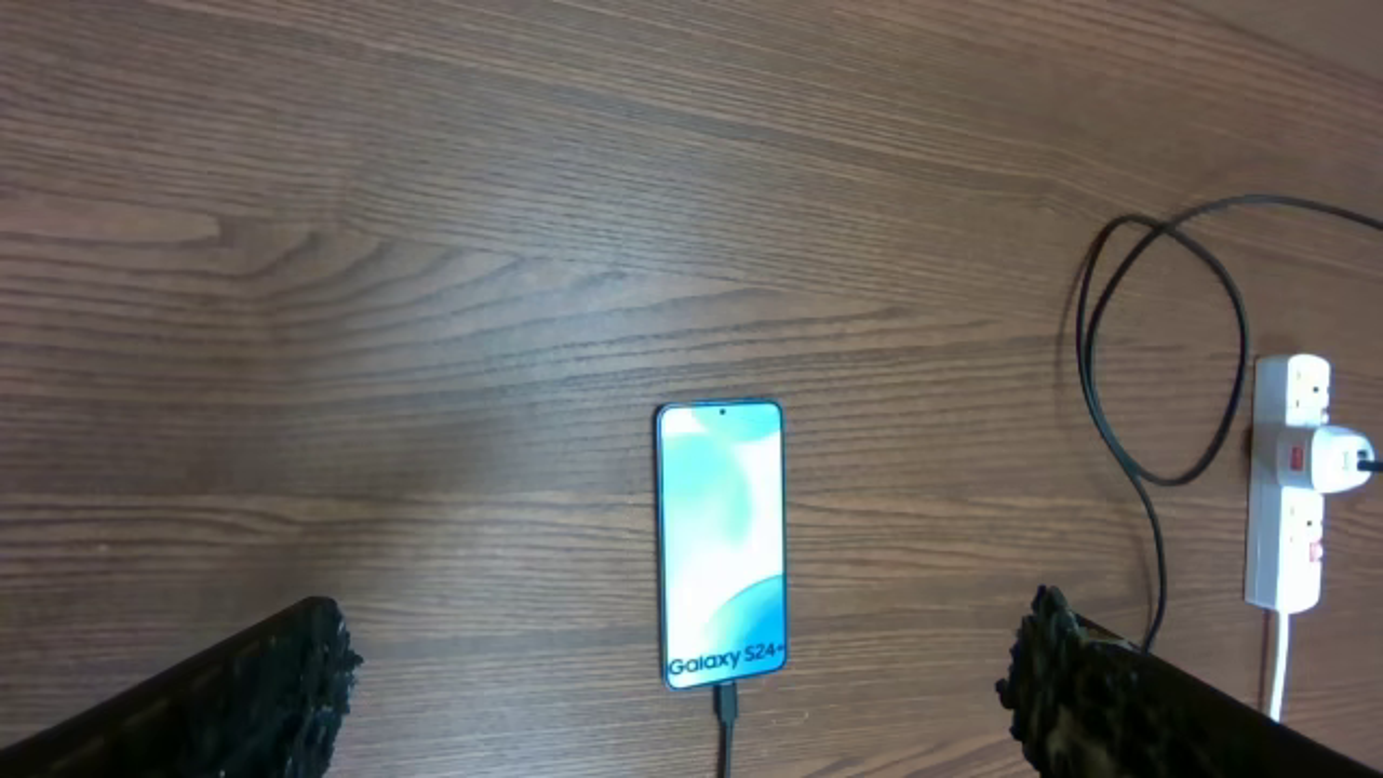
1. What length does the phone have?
approximately 15.7 cm
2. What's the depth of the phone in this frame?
approximately 39.2 cm
